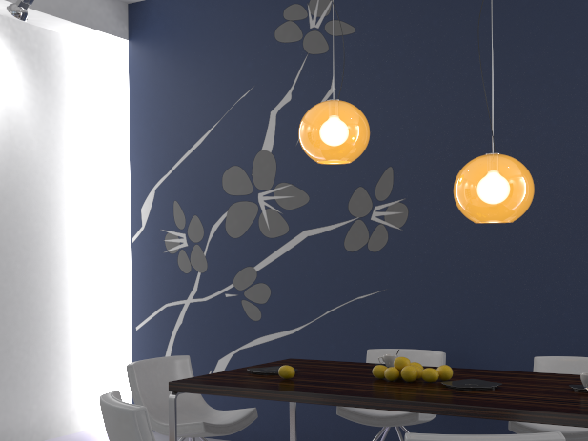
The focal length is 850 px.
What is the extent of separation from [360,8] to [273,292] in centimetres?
212

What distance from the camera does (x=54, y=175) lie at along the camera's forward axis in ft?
22.0

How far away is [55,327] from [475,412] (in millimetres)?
4262

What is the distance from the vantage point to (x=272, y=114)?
630 cm

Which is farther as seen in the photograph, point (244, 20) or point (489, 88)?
point (244, 20)

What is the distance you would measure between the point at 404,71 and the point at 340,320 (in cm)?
177

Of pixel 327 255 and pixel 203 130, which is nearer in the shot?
pixel 327 255

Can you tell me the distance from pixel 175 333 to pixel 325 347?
4.48 ft

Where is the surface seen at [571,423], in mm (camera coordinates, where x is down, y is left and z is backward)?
(747, -1022, -3060)

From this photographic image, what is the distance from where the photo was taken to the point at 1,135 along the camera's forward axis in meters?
6.29

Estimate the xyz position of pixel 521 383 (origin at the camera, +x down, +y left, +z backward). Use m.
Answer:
(0.75, -1.06, -3.86)

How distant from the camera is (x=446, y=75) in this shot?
5.60 m

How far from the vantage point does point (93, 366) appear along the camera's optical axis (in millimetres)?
6970

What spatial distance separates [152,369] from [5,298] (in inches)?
76.1

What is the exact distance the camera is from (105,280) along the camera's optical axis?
7.13 metres

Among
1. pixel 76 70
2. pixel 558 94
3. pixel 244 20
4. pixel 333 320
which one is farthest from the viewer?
pixel 76 70

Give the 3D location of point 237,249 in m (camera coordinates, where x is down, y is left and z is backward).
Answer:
(0.22, 0.43, -6.42)

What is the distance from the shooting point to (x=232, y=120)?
21.3ft

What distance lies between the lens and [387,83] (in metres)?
5.82

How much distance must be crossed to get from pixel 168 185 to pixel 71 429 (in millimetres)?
2106

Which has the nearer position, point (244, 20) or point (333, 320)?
point (333, 320)

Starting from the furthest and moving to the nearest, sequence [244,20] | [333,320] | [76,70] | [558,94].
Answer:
[76,70]
[244,20]
[333,320]
[558,94]

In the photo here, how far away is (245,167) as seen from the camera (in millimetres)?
6411
